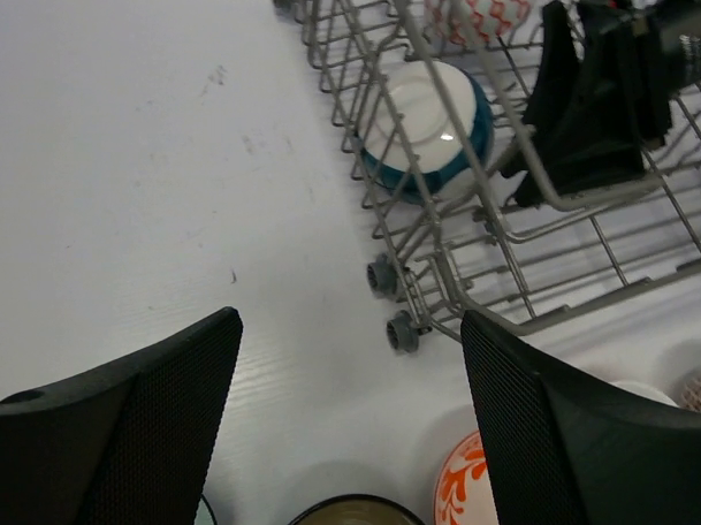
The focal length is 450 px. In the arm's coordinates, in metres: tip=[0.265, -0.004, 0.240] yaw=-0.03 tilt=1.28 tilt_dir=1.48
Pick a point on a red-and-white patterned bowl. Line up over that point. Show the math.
Red-and-white patterned bowl: pixel (464, 497)
Going straight down, the gripper lands at: (305, 396)
Offset right in the image ≈ 0.125 m
Offset up in the image ≈ -0.073 m
Image right, in the arm's axes = (cos(yaw), sin(yaw)) = (cos(-0.03), sin(-0.03)) = (1.000, -0.030)
Image up, in the arm's axes = (-sin(yaw), cos(yaw)) = (0.030, 1.000)
Move = offset right × image right + offset up × image up = 0.125 × (1.000, -0.030) + (-0.073) × (0.030, 1.000) = (0.123, -0.077) m
New position = tip + move = (0.265, -0.004) + (0.123, -0.077) = (0.388, -0.081) m
Length of the move = √(0.123² + (-0.077)²) = 0.145 m
Lined up before moving (within 0.02 m)? 0.145 ≥ 0.02, so no
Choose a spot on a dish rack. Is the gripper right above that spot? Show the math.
Dish rack: pixel (535, 268)
Going straight down, the gripper lands at: (305, 396)
Offset right in the image ≈ 0.218 m
Offset up in the image ≈ 0.129 m
Image right, in the arm's axes = (cos(yaw), sin(yaw)) = (cos(-0.03), sin(-0.03)) = (1.000, -0.030)
Image up, in the arm's axes = (-sin(yaw), cos(yaw)) = (0.030, 1.000)
Move = offset right × image right + offset up × image up = 0.218 × (1.000, -0.030) + 0.129 × (0.030, 1.000) = (0.222, 0.122) m
New position = tip + move = (0.265, -0.004) + (0.222, 0.122) = (0.487, 0.118) m
Length of the move = √(0.222² + 0.122²) = 0.253 m
Lined up (within 0.02 m)? 0.253 ≥ 0.02, so no
